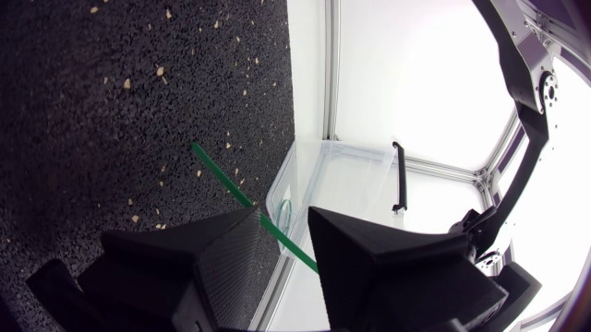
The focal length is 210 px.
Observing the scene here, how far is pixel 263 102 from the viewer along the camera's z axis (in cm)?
22.0

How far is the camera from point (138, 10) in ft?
0.205

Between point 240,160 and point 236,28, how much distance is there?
12.0 cm

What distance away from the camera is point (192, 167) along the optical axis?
0.438ft

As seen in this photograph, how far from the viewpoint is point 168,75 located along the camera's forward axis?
9.7cm

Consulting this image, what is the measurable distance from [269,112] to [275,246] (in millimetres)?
267

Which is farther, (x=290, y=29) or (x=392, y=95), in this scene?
(x=392, y=95)

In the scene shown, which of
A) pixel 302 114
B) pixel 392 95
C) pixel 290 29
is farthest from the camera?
pixel 392 95

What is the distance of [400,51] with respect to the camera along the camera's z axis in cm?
51.2

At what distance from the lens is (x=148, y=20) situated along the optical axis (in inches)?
2.78

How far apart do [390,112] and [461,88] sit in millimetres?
285

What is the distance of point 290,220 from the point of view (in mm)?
429

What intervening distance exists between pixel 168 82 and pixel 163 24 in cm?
3.4

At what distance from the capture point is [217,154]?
0.159m

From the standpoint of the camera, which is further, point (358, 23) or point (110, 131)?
point (358, 23)

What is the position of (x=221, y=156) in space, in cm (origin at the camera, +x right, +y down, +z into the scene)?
(-5.3, 0.1, 16.5)

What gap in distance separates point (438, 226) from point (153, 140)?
0.791m

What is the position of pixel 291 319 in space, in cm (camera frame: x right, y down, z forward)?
(1.2, 42.1, 41.8)

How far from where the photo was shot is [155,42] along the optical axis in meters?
0.081

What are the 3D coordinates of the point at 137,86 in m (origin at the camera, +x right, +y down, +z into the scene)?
(-0.073, -0.034, 0.079)

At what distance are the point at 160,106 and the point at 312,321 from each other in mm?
564

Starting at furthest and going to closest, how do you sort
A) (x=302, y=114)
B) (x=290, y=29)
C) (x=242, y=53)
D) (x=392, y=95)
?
(x=392, y=95) → (x=302, y=114) → (x=290, y=29) → (x=242, y=53)

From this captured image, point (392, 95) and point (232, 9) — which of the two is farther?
point (392, 95)
